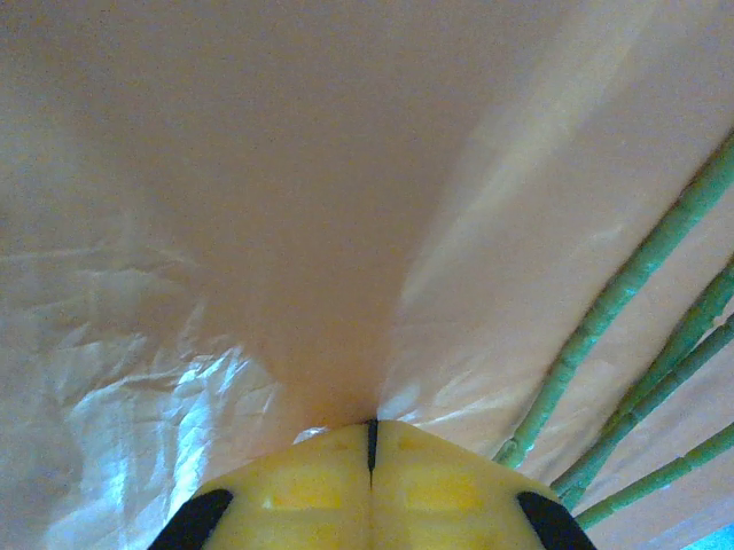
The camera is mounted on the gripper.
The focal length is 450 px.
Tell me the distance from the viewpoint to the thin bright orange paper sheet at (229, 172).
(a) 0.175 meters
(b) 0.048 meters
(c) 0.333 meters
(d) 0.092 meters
(b) 0.048 meters

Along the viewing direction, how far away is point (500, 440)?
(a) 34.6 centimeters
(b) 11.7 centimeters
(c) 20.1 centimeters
(b) 11.7 centimeters

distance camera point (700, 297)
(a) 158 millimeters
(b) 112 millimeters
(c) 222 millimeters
(b) 112 millimeters

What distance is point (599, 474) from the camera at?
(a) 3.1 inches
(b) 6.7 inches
(b) 6.7 inches

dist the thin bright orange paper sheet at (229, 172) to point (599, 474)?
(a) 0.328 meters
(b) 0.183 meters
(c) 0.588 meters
(b) 0.183 meters

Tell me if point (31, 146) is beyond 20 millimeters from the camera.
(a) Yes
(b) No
(a) Yes

